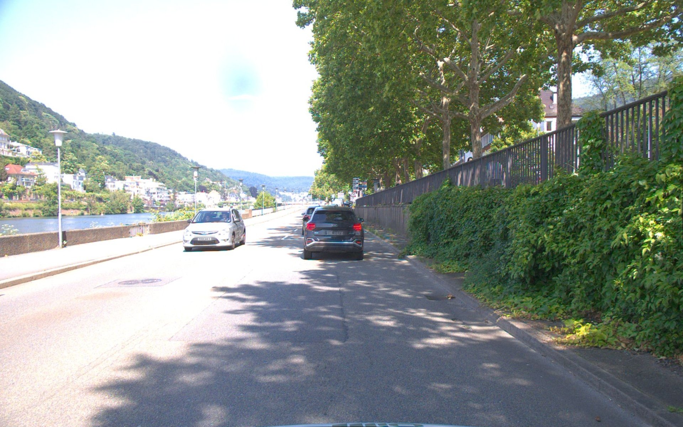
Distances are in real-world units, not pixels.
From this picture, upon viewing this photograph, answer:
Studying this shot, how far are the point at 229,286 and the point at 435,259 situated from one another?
6401 mm

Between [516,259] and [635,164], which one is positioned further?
[516,259]

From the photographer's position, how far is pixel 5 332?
23.8 ft

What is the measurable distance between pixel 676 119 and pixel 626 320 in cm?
217

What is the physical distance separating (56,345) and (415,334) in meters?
4.16

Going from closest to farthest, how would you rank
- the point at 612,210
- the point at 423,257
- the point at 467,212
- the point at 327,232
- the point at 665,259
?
1. the point at 665,259
2. the point at 612,210
3. the point at 467,212
4. the point at 423,257
5. the point at 327,232

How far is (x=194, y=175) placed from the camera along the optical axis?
41218 millimetres

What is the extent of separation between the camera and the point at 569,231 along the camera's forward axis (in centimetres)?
733

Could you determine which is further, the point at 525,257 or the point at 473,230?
the point at 473,230

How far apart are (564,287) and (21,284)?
11.0 m

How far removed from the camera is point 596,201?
6.75 meters

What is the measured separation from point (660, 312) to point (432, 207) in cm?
1137

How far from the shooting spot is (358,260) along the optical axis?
54.8 feet

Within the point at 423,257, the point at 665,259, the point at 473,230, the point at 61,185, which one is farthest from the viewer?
the point at 61,185

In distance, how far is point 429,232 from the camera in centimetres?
1795

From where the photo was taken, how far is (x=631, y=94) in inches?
2661

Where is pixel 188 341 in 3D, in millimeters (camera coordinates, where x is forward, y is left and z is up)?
(6517, 1799, -1421)

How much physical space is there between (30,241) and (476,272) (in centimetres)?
1508

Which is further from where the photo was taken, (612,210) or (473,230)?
(473,230)

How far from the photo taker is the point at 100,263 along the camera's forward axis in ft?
55.0

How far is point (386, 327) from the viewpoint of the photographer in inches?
297

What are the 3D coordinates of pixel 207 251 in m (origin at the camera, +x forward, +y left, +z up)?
(20.66, 5.02, -1.40)

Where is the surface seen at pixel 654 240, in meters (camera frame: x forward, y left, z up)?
(5.43, -2.90, -0.28)
